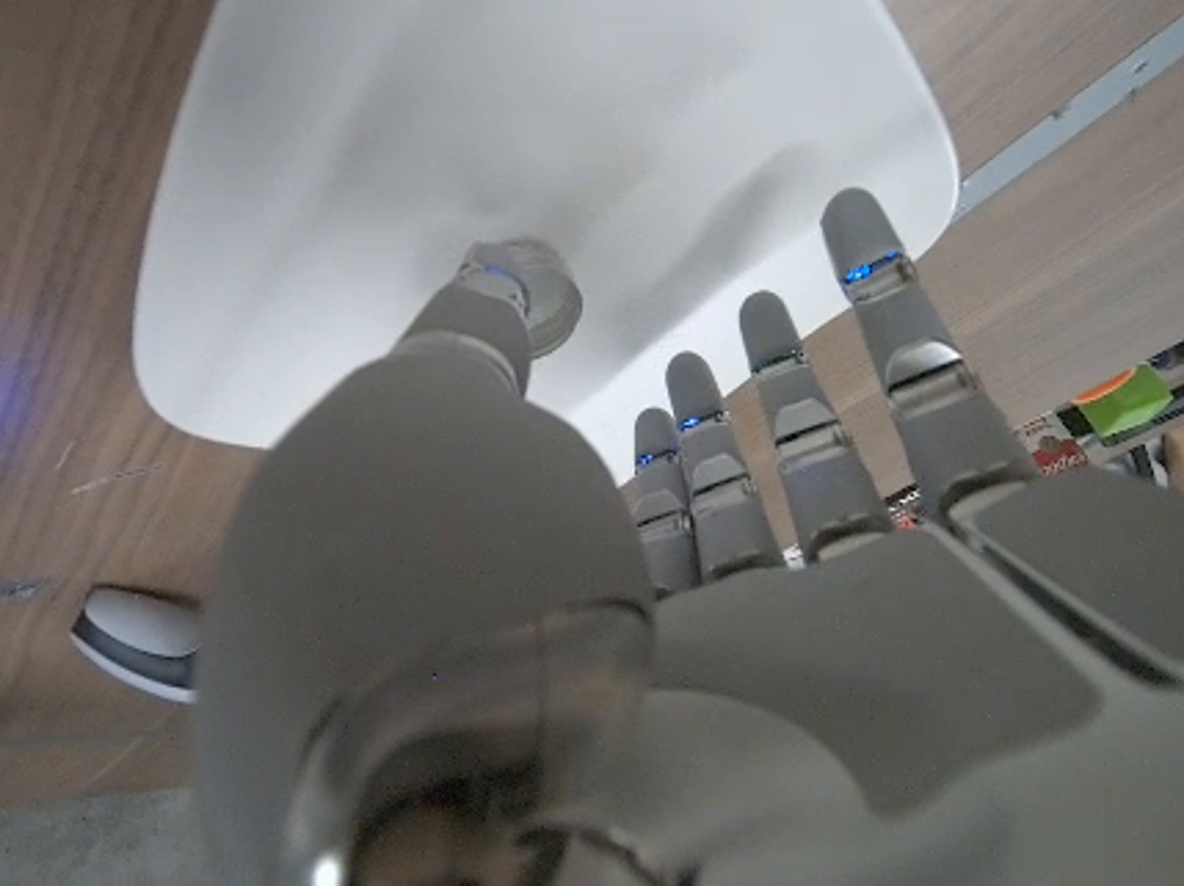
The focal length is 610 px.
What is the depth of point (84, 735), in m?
0.47
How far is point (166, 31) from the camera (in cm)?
13.2
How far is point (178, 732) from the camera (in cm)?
52.1
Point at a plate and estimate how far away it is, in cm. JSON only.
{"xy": [382, 114], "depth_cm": 14.4}
